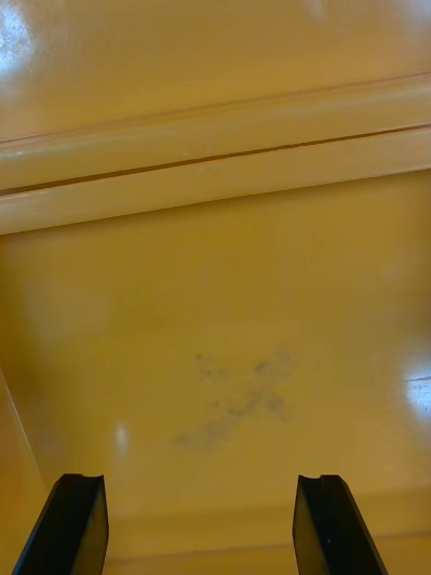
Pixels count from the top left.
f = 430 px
Question: Depth estimate for the spot at pixel column 126, row 344, please. Give it in cm.
Answer: about 25.6 centimetres

Question: Identify the one closer to the camera: the spot at pixel column 25, row 502 or the spot at pixel column 236, row 238.
Answer: the spot at pixel column 236, row 238

Question: Estimate the camera's range to the spot at pixel column 241, row 145. Give it in cm.
Answer: about 15.7 centimetres

